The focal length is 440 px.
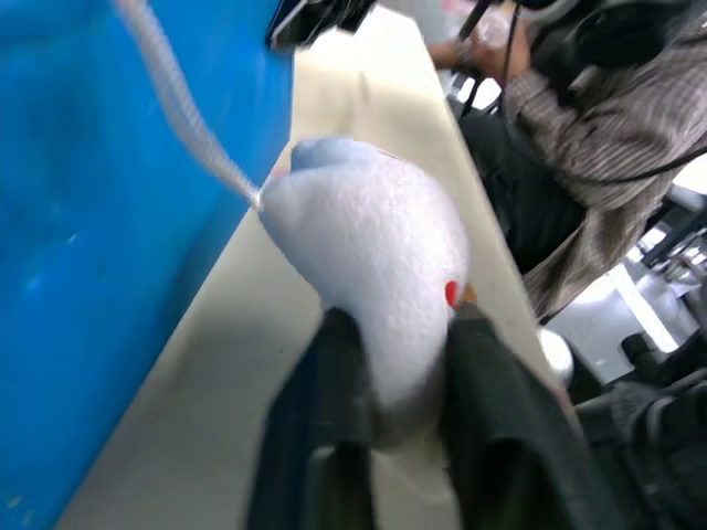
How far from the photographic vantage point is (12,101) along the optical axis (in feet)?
0.168

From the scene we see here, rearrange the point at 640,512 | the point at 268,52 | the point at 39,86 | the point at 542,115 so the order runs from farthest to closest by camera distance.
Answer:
the point at 542,115
the point at 640,512
the point at 268,52
the point at 39,86

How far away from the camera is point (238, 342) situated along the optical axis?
0.440 feet

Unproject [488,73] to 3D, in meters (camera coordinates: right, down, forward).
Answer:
(0.261, -0.375, 0.849)

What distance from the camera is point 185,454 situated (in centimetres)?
10.6

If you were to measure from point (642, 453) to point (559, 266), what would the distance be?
27.44 inches

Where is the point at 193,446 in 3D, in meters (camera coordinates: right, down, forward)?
(-0.041, 0.046, 0.108)

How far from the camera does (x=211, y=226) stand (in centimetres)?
13.7

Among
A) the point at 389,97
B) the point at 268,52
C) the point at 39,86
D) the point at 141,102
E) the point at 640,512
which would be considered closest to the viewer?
the point at 39,86

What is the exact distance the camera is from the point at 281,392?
0.213ft

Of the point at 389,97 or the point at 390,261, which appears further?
the point at 389,97

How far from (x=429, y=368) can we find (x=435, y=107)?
12.82 inches

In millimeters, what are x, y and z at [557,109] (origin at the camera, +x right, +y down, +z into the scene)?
(356, -273, 764)

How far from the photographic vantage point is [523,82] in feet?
2.561

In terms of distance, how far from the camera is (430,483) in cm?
7.6

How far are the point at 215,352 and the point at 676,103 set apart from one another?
2.431 feet

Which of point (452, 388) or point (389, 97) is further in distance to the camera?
point (389, 97)

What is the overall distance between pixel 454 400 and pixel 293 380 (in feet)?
0.080

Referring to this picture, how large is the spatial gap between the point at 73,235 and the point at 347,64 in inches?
13.26

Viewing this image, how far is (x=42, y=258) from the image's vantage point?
0.064m

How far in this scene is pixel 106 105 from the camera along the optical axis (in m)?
0.067

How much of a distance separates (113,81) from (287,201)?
3.3 centimetres
